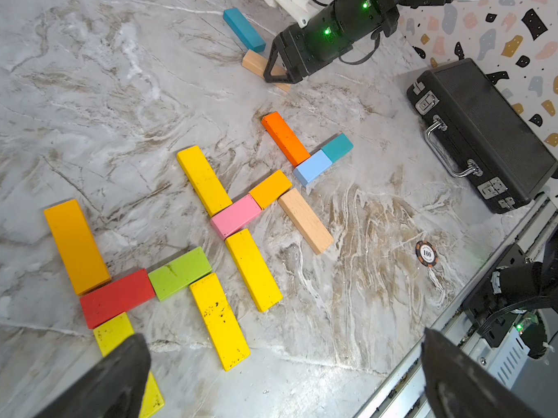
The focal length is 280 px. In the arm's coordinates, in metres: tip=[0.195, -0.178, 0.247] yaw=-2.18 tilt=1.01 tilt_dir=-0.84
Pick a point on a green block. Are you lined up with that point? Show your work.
Green block: pixel (179, 272)
Where the gripper would land if lowered vertically: (207, 349)
Error right in the picture ≈ -0.040 m
Error up in the picture ≈ 0.068 m
Picture right, in the arm's axes = (cos(yaw), sin(yaw)) = (cos(-2.18), sin(-2.18)) = (-0.572, -0.820)
Picture up, in the arm's axes = (-sin(yaw), cos(yaw)) = (0.820, -0.572)
Move = error right × picture right + error up × picture up = -0.040 × (-0.572, -0.820) + 0.068 × (0.820, -0.572) = (0.079, -0.006) m
Target = tip + move = (0.195, -0.178) + (0.079, -0.006) = (0.274, -0.184) m
Length of the move = √(0.079² + (-0.006)²) = 0.079 m
Lined up (within 0.02 m)? 0.079 ≥ 0.02, so no
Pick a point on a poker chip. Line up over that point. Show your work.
Poker chip: pixel (426, 253)
Where the gripper would land if lowered vertically: (207, 349)
Error right in the picture ≈ 0.327 m
Error up in the picture ≈ 0.128 m
Picture right, in the arm's axes = (cos(yaw), sin(yaw)) = (cos(-2.18), sin(-2.18)) = (-0.572, -0.820)
Picture up, in the arm's axes = (-sin(yaw), cos(yaw)) = (0.820, -0.572)
Move = error right × picture right + error up × picture up = 0.327 × (-0.572, -0.820) + 0.128 × (0.820, -0.572) = (-0.082, -0.341) m
Target = tip + move = (0.195, -0.178) + (-0.082, -0.341) = (0.113, -0.519) m
Length of the move = √((-0.082)² + (-0.341)²) = 0.351 m
Lined up before moving (within 0.02 m)? 0.351 ≥ 0.02, so no
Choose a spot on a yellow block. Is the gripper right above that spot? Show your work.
Yellow block: pixel (113, 331)
Where the gripper would land if lowered vertically: (207, 349)
Error right in the picture ≈ -0.090 m
Error up in the picture ≈ 0.013 m
Picture right, in the arm's axes = (cos(yaw), sin(yaw)) = (cos(-2.18), sin(-2.18)) = (-0.572, -0.820)
Picture up, in the arm's axes = (-sin(yaw), cos(yaw)) = (0.820, -0.572)
Move = error right × picture right + error up × picture up = -0.090 × (-0.572, -0.820) + 0.013 × (0.820, -0.572) = (0.062, 0.066) m
Target = tip + move = (0.195, -0.178) + (0.062, 0.066) = (0.257, -0.112) m
Length of the move = √(0.062² + 0.066²) = 0.091 m
Lined up (within 0.02 m)? 0.091 ≥ 0.02, so no
